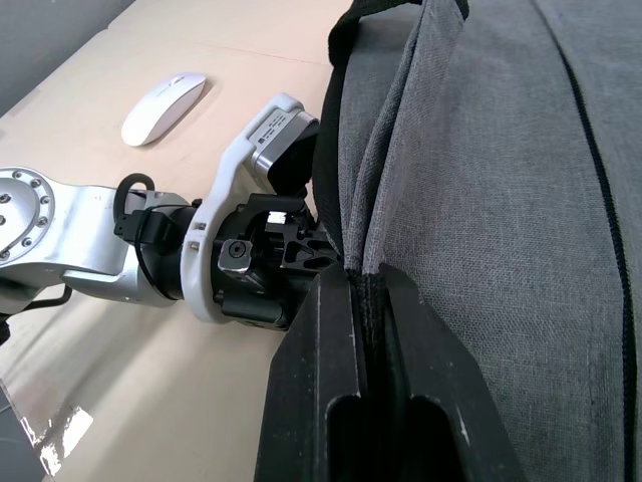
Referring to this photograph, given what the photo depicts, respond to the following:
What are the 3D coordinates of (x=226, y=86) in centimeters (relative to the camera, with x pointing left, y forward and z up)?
(9.6, 41.2, 16.1)

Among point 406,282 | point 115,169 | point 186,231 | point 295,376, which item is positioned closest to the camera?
point 295,376

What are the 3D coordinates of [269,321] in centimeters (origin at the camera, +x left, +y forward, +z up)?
(2.1, 16.6, -3.4)

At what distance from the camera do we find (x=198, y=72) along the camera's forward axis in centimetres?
44.7

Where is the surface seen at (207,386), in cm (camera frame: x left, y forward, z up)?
(6.5, 23.0, -8.5)

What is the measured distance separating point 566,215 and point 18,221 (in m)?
0.237

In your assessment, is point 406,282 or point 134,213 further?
point 134,213

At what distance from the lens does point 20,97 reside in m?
0.658

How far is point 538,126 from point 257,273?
118 mm

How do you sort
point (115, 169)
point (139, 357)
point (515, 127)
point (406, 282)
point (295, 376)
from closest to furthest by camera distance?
point (295, 376), point (406, 282), point (515, 127), point (139, 357), point (115, 169)

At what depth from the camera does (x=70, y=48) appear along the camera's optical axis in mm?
677

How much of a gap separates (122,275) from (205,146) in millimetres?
210

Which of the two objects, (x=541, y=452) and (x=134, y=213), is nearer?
(x=541, y=452)

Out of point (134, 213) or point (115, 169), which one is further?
point (115, 169)

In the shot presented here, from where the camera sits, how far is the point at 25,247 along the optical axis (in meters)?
0.191

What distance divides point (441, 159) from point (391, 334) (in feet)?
0.265

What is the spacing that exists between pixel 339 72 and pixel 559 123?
0.273 feet

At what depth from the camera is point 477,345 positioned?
9.4 centimetres

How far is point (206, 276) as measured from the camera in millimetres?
169

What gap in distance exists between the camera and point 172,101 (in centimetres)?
40.9

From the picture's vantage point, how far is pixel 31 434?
0.253 meters

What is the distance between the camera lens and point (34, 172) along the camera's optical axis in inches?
8.26

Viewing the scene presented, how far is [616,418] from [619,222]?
0.056 m
